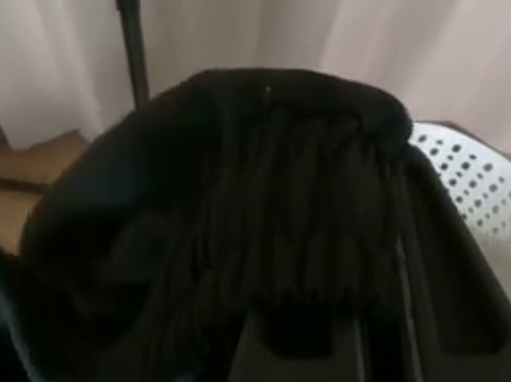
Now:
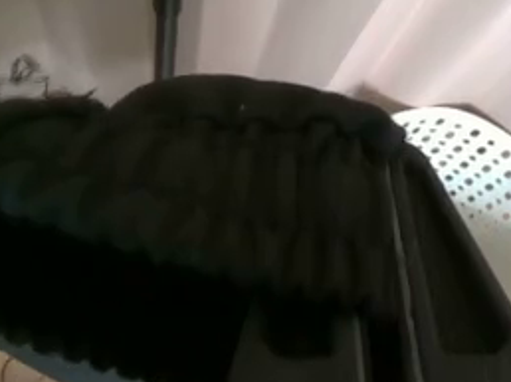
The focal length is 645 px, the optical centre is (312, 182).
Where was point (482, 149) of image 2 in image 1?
[466, 164]
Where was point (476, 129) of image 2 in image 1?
[457, 144]
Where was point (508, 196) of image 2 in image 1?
[494, 210]
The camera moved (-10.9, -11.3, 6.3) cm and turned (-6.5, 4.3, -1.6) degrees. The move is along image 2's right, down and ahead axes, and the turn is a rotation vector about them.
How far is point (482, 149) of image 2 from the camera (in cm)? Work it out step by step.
Match in image 1: (466, 164)
Lens distortion: small
Corrected for the turn = (466, 164) rotated by (6.5, -4.3, 1.6) degrees = (418, 95)
Disparity in x = 418 − 482 = -64 px
Pixels from centre = 418 − 312 = 106 px
Depth = (focal length × move right − pixels from centre × move ahead) / disparity = (645 × (-10.9) − 106 × 6.3) / (-64) = (-7030.5 − 667.8) / (-64) = -7698.3 / (-64) = 120.3 cm
